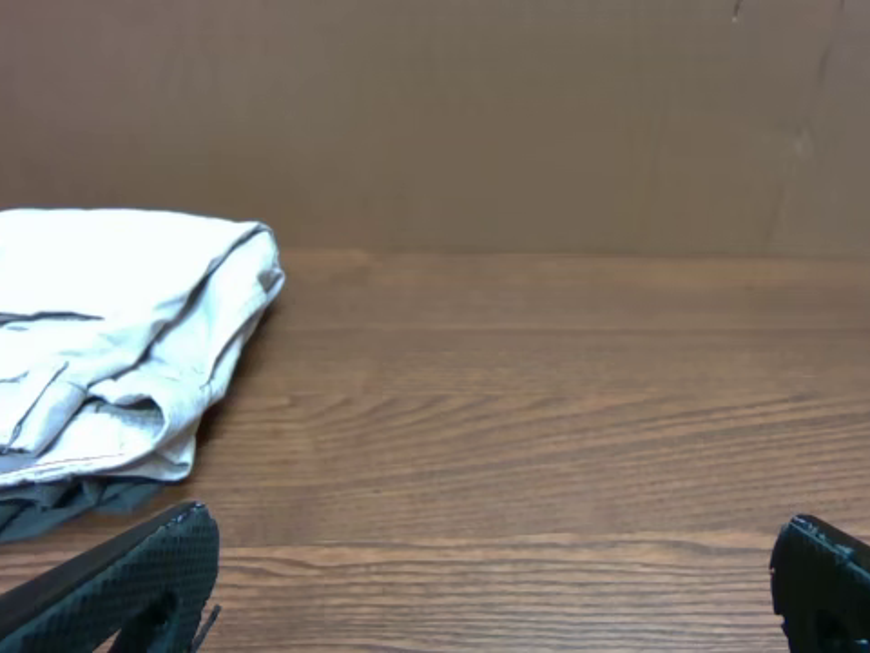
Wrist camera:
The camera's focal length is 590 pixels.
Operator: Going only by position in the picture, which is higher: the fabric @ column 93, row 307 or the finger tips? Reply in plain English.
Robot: The fabric @ column 93, row 307 is higher in the picture.
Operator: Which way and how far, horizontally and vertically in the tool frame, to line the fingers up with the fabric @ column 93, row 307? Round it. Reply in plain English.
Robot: The in-plane displacement from the gripper axis to the fabric @ column 93, row 307 amounts to 24 cm to the left and 7 cm down.
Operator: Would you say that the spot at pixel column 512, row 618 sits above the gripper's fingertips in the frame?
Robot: No.
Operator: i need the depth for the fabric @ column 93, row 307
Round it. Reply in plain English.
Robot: From where the picture was taken, the fabric @ column 93, row 307 is about 35 cm away.
